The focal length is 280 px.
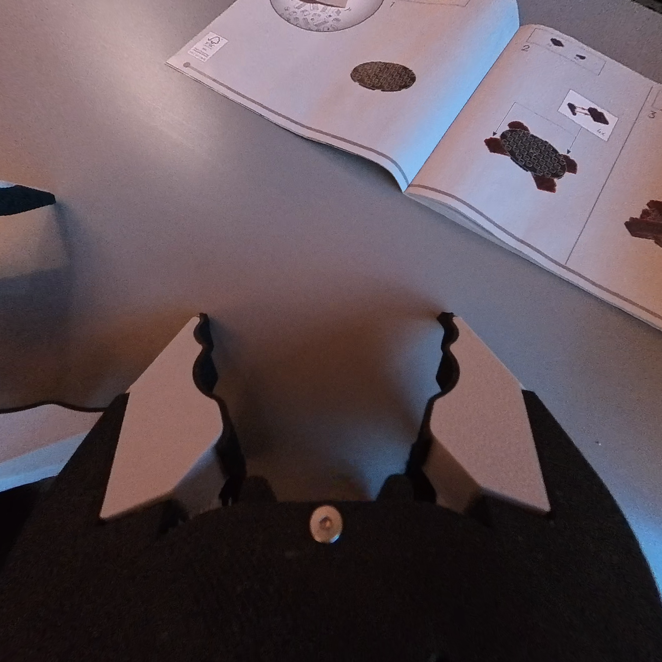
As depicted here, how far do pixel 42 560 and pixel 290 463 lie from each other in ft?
0.296

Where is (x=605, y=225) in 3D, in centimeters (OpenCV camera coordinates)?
(16.1, -6.2, 16.3)

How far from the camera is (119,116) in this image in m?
0.182

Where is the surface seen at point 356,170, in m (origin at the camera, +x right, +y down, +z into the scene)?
(0.016, -0.101, 0.174)

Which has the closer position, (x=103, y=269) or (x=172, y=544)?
(x=172, y=544)

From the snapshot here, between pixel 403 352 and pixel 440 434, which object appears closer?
pixel 440 434

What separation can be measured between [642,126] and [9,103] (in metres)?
0.417

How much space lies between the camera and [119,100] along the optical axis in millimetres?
185

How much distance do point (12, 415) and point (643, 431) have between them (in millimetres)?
261

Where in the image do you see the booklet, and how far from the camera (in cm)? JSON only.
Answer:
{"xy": [358, 100], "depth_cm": 17.9}

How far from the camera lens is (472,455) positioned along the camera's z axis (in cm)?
6.6

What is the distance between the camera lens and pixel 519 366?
0.143 m

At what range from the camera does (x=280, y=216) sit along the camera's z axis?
165 millimetres

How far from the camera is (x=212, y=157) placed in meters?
0.175

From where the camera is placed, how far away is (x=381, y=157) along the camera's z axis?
16.3 cm

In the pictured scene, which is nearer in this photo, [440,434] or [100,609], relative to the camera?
[100,609]

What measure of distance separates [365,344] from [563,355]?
0.339ft

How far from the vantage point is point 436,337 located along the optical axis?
0.482ft
